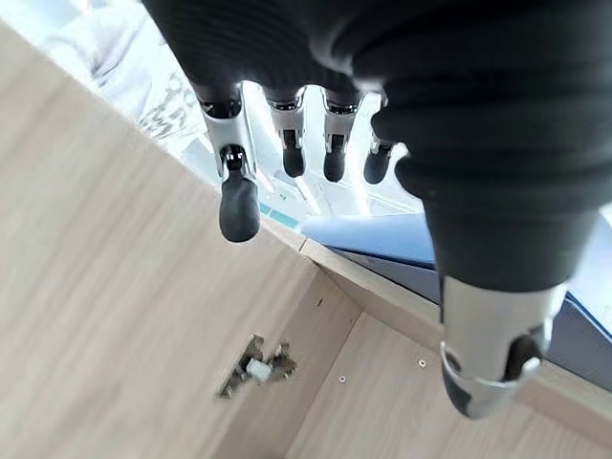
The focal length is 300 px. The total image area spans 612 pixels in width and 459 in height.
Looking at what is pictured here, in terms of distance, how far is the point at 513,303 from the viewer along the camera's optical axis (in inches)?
2.63

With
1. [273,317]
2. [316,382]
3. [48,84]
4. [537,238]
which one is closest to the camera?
[537,238]

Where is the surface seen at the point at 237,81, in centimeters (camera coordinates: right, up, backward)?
(-2.3, 4.9, -9.0)

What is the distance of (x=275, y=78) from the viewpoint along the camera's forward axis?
0.08 metres

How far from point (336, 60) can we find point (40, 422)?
22.1cm

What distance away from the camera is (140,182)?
0.16 metres

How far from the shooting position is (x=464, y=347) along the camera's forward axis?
8.2cm

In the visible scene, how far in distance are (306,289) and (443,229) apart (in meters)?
0.23

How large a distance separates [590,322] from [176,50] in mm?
241

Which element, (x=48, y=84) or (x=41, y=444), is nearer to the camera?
(x=48, y=84)

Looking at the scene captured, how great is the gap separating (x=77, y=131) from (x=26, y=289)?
0.248 ft

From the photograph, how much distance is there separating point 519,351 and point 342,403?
20.63 inches

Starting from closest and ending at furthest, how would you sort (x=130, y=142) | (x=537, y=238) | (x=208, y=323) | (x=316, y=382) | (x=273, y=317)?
1. (x=537, y=238)
2. (x=130, y=142)
3. (x=208, y=323)
4. (x=273, y=317)
5. (x=316, y=382)

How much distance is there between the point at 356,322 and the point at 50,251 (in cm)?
46.4

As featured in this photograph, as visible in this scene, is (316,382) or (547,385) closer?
(547,385)

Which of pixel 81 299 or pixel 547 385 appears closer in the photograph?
pixel 81 299

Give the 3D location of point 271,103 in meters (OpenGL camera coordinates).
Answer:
(-0.019, 0.064, -0.134)

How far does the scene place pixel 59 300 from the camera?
0.15 metres

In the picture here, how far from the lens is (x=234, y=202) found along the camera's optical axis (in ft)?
0.41

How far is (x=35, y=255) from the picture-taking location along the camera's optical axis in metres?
0.14

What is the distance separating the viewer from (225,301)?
221 mm

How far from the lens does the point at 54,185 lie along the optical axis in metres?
0.13

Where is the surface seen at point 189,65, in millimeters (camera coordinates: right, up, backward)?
(-33, 49, -81)
